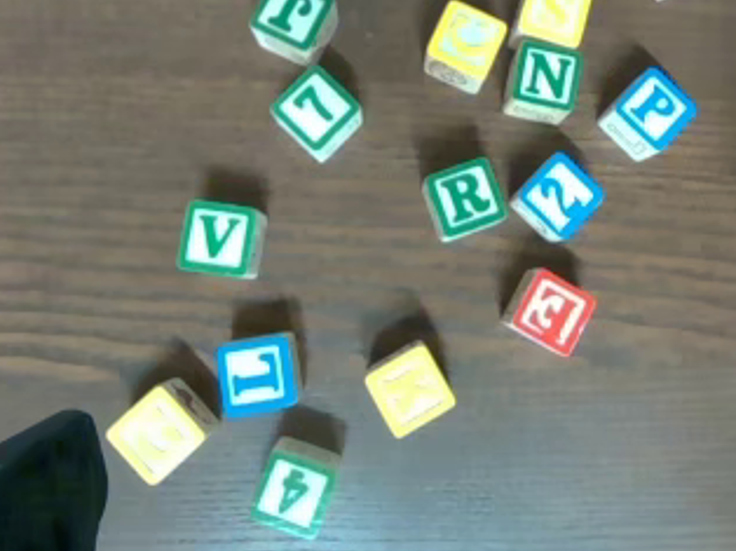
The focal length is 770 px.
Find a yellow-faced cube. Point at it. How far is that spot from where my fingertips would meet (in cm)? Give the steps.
Where the fingertips would meet: at (455, 457), depth ≈ 9.5 cm
Yellow-faced cube: at (167, 423), depth ≈ 31.8 cm
Forward = object depth − fingertip depth = 31.8 − 9.5 = 22.3 cm
Right of the fingertips ≈ -12.3 cm
Down from the fingertips ≈ 6.5 cm
Distance = √(forward² + right² + down²) = √(22.3² + (-12.3)² + 6.5²) = 26.3 cm
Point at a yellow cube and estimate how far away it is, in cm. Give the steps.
Position in the image: (406, 385)
Edges: (391, 356), (427, 422)
Apparent size = √((427 − 391)² + (422 − 356)²) = 75 px
Real size ≈ 3.2 cm
Distance = focal length × real size / apparent size = 770 × 3.2 / 75 = 32.9 cm
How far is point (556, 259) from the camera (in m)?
0.374
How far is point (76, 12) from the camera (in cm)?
36.6
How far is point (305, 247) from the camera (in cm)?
36.3
